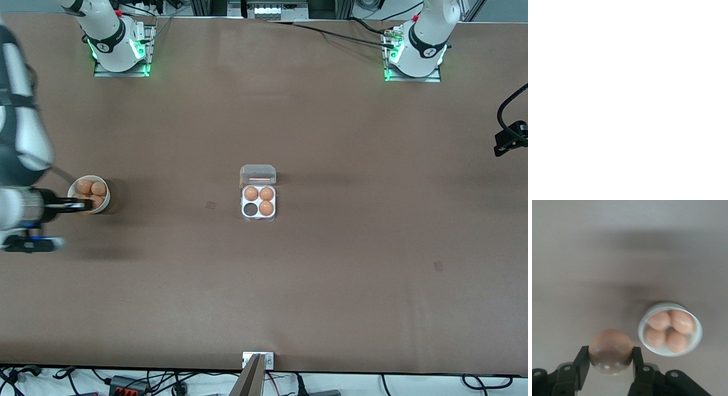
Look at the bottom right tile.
how far away is the egg at pixel (x=610, y=351) from the camera in this shot
(Unit: meters) -> 0.137 meters.
Not the length, the width: how wide is the egg at pixel (x=610, y=351), in meters? -> 0.040 meters.
